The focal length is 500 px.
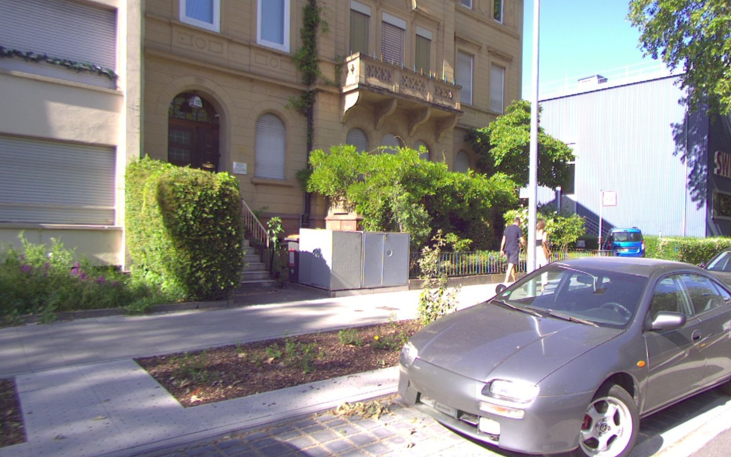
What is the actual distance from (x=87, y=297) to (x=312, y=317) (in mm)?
3346

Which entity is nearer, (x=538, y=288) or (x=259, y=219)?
(x=538, y=288)

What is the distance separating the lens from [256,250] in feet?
44.1

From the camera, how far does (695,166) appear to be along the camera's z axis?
31.6 metres

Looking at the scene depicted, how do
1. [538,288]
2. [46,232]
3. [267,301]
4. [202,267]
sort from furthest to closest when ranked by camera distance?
[46,232] > [267,301] > [202,267] > [538,288]

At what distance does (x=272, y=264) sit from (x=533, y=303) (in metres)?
7.68

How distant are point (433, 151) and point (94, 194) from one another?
34.7 feet

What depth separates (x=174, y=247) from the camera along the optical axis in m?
8.22

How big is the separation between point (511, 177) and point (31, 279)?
14423mm

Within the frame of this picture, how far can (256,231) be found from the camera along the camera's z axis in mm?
13627

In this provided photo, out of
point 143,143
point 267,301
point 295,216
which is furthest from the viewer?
point 295,216

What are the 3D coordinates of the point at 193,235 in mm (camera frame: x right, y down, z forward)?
(-2755, 106, 8194)

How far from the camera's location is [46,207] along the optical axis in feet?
34.3

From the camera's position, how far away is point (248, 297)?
959cm

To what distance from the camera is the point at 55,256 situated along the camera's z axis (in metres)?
8.57

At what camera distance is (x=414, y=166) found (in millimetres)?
13602

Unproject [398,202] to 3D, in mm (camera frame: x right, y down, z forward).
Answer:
(801, -583, 11665)

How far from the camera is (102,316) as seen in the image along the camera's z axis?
753 centimetres

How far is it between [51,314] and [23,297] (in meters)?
0.59

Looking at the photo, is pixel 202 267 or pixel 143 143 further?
pixel 143 143

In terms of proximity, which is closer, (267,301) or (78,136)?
(267,301)

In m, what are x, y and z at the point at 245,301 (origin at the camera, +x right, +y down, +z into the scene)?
(-2.16, 1.27, 9.08)

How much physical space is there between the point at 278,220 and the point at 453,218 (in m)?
5.45
